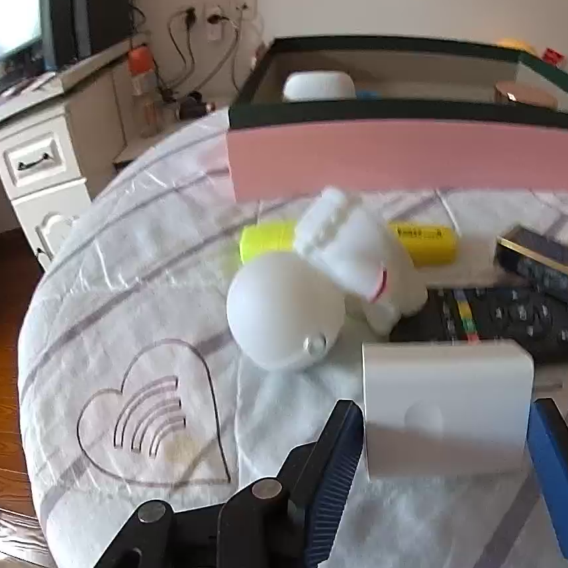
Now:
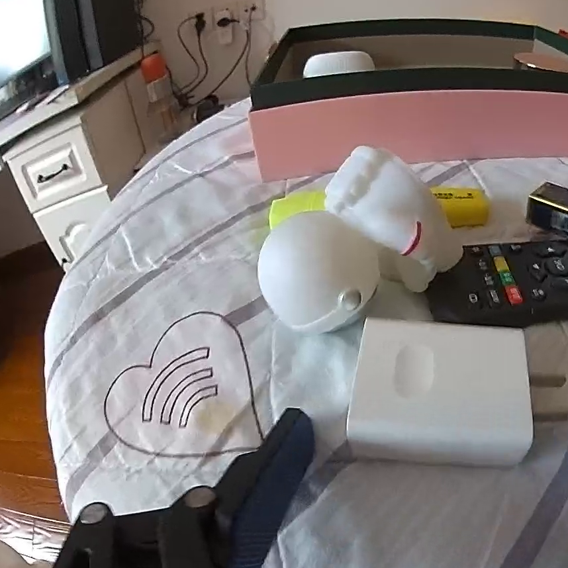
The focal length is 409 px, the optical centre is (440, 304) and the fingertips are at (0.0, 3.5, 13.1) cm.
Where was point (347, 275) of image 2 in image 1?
[312, 319]
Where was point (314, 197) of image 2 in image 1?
[284, 231]
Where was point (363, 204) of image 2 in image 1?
[331, 249]
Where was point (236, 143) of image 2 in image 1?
[212, 158]
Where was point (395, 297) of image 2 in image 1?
[360, 338]
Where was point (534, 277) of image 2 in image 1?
[496, 325]
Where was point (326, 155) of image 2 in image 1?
[299, 179]
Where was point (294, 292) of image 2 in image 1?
[262, 330]
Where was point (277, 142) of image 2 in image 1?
[251, 164]
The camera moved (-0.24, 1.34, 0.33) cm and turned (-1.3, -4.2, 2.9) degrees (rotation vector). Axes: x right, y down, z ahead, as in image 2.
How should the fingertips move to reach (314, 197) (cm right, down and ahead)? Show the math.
In image 1: (284, 231)
Lens distortion: too large to triangulate
Estimated depth: about 17.6 cm
Right of the camera: about -5.8 cm
Down from the camera: about -4.9 cm
Offset = (right, down, depth) - fingertips = (-5.8, -4.9, 17.6) - (0.0, 3.5, 13.1) = (-5.8, -8.4, 4.5) cm
Between the fingers? no
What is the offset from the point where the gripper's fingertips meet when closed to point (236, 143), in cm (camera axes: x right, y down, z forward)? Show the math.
In image 1: (212, 158)
Lens distortion: too large to triangulate
Estimated depth: about 24.9 cm
Right of the camera: about -14.6 cm
Down from the camera: about -11.4 cm
Offset = (right, down, depth) - fingertips = (-14.6, -11.4, 24.9) - (0.0, 3.5, 13.1) = (-14.6, -14.9, 11.8) cm
Between the fingers? no
